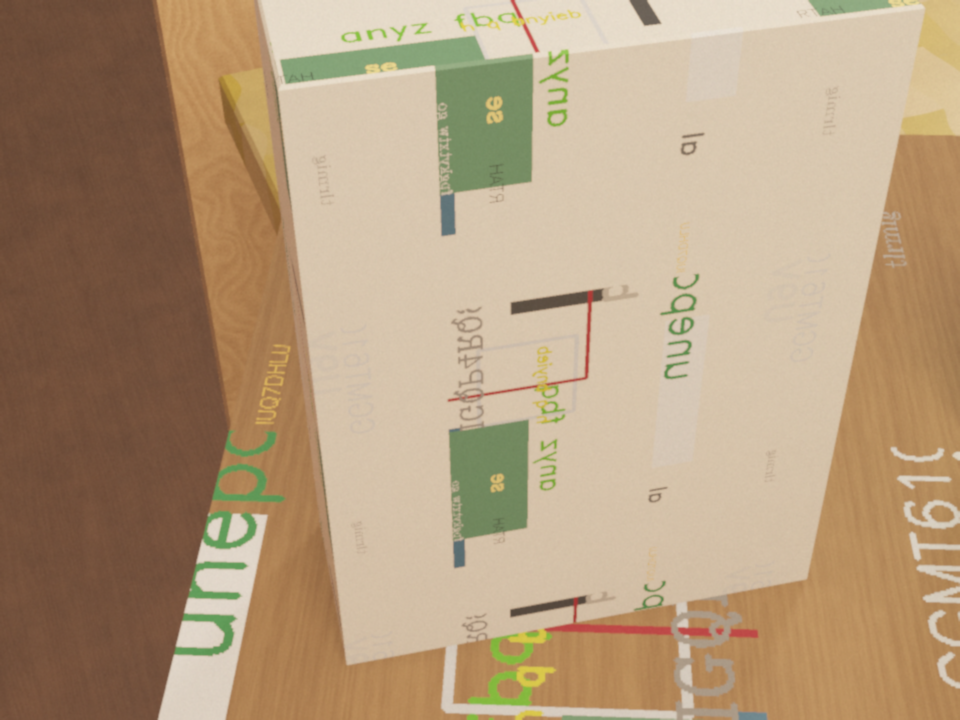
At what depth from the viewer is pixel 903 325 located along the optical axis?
578mm

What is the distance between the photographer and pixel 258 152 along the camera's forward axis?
0.674 m

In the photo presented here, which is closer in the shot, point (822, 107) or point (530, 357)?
point (822, 107)

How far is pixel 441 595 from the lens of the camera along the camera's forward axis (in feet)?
1.475

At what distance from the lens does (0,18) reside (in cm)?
255.2

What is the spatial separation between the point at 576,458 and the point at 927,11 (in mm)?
443

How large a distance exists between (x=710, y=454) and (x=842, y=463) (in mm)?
109

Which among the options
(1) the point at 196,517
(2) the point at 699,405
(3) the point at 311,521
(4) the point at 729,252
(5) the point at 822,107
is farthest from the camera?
(1) the point at 196,517

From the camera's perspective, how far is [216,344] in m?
0.969

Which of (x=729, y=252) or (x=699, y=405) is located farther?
(x=699, y=405)

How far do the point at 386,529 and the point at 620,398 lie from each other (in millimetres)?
77

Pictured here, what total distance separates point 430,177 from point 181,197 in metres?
1.869

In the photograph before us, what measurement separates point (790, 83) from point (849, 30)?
1.8cm

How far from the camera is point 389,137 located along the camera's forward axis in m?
0.338

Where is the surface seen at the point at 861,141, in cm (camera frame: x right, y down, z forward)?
(9.4, -5.4, 36.9)

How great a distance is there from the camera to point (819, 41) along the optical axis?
0.346 meters

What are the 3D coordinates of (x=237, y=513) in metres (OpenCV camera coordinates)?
(-0.083, 0.052, 0.510)

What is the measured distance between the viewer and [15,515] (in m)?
1.705

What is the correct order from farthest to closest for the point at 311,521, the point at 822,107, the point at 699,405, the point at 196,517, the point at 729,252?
the point at 196,517 → the point at 311,521 → the point at 699,405 → the point at 729,252 → the point at 822,107

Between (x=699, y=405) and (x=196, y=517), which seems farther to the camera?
(x=196, y=517)

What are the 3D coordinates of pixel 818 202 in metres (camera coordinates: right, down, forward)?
(0.086, -0.040, 0.379)

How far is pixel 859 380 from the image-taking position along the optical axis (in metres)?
0.555

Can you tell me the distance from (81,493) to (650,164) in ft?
4.831
